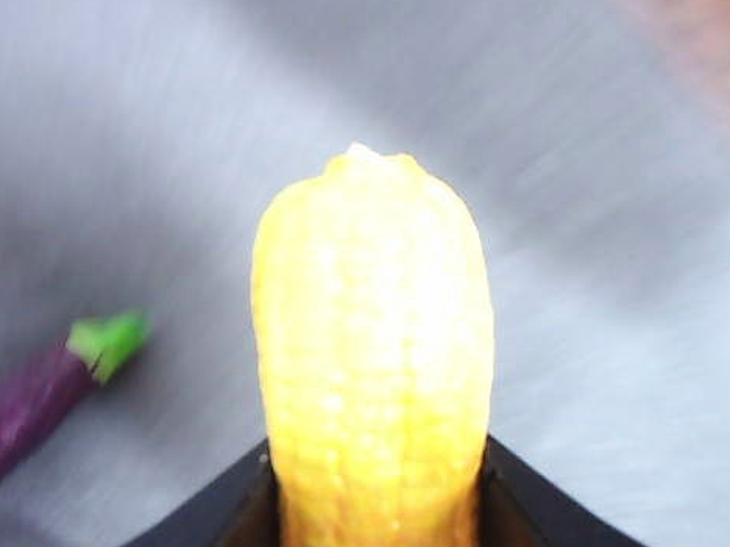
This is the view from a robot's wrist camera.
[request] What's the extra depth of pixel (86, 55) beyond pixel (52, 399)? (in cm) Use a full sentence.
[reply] The distance from the camera to pixel (86, 55) minus the distance to pixel (52, 399) comes out to 7.6 centimeters.
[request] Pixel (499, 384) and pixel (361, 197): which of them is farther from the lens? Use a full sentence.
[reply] Seen from the camera, of pixel (499, 384) and pixel (361, 197) the further one is pixel (499, 384).
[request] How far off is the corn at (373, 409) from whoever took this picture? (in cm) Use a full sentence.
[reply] The image puts the corn at (373, 409) at a depth of 11.6 centimeters.
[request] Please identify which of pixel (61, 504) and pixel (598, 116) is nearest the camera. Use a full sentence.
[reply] Between pixel (598, 116) and pixel (61, 504), the nearer to the camera turns out to be pixel (61, 504).
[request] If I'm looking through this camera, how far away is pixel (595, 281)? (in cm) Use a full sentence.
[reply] In this image, the depth of pixel (595, 281) is roughly 36.9 centimeters.
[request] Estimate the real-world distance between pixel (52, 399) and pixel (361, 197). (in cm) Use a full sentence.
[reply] Measured point to point, pixel (52, 399) and pixel (361, 197) are 22.5 centimeters apart.
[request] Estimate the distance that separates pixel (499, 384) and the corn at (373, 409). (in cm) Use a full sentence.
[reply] A string stretched from pixel (499, 384) to the corn at (373, 409) would measure 24.1 centimeters.
